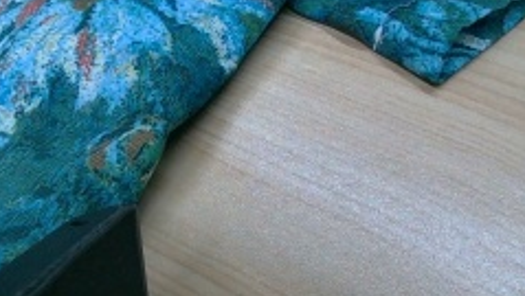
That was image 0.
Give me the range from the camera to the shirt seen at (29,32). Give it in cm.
13.9cm

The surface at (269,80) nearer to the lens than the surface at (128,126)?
no

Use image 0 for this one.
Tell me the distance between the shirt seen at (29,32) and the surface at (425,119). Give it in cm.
10.7cm

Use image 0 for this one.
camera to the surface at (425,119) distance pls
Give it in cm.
11.4cm

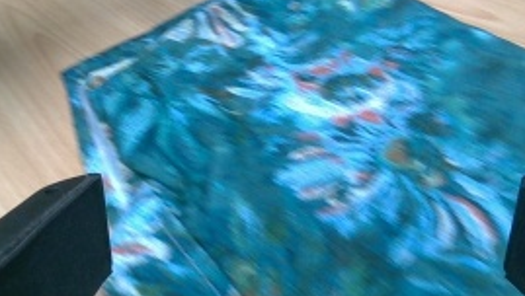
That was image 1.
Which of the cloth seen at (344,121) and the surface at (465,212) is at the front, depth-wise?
the surface at (465,212)

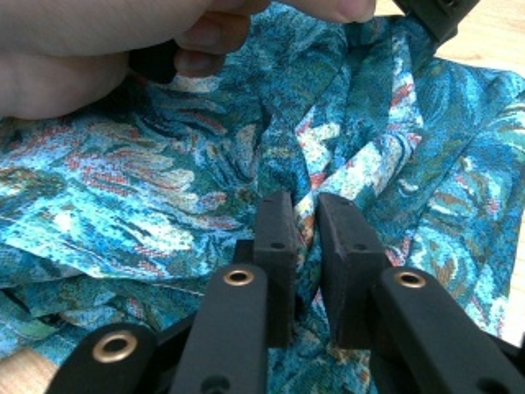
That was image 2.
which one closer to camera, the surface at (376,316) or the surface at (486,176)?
the surface at (376,316)

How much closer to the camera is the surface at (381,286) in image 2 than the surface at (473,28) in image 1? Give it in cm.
17.6cm

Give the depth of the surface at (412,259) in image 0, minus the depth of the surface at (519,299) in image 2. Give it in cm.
-2.9cm

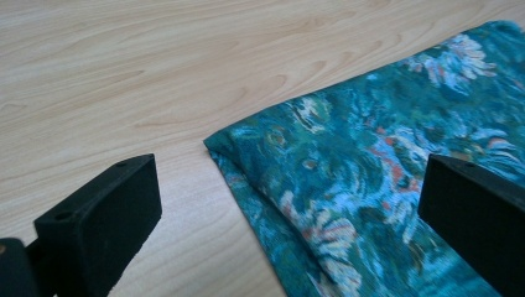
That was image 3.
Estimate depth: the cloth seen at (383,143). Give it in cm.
21.8cm

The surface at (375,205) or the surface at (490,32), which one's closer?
the surface at (375,205)

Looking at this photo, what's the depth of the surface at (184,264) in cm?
16.3cm

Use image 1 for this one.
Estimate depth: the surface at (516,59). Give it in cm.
22.4cm

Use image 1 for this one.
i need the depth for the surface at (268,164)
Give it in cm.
19.5cm

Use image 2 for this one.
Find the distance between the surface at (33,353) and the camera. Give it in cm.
9.7cm

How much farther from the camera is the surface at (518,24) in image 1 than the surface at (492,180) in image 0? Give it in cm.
17.0cm

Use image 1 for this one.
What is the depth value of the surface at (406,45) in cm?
24.6cm

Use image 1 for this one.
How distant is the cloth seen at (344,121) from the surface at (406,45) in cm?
7.3cm

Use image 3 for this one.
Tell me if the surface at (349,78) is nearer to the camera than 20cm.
no

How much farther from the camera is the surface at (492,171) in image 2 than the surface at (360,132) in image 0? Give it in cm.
2.2cm

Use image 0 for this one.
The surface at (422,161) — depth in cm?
10.8cm

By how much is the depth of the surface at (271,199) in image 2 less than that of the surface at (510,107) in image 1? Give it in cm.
10.8cm

